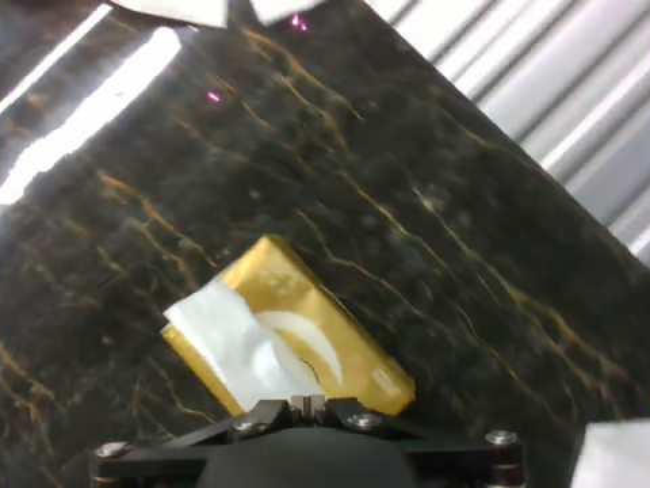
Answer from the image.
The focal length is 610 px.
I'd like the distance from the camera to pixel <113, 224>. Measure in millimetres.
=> About 457 mm.
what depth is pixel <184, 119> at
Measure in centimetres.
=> Estimated at 45.4 cm.
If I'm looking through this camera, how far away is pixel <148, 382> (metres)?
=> About 0.446 m.
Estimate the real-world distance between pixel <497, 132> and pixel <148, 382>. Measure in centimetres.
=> ~30.5 cm
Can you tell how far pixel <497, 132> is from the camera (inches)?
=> About 16.6 in.
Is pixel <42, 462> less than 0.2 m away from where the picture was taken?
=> No
